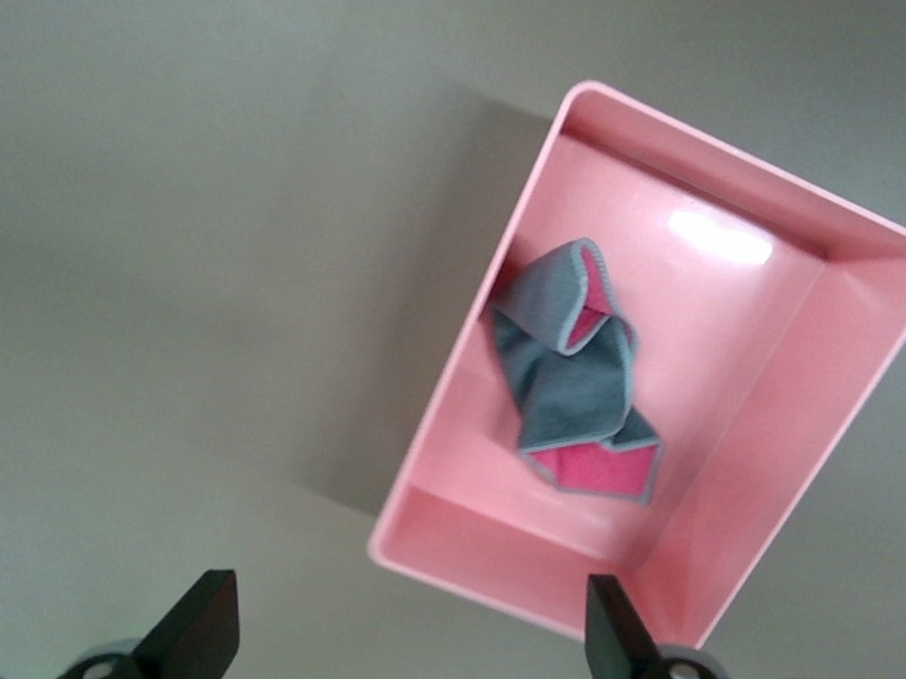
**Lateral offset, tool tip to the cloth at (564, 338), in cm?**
right 8.0cm

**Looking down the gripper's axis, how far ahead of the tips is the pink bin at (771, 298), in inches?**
~10.8in

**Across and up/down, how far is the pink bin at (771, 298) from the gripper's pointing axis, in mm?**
right 242mm, up 81mm

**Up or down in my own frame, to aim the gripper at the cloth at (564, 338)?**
up

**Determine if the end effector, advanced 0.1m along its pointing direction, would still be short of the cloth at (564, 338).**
yes

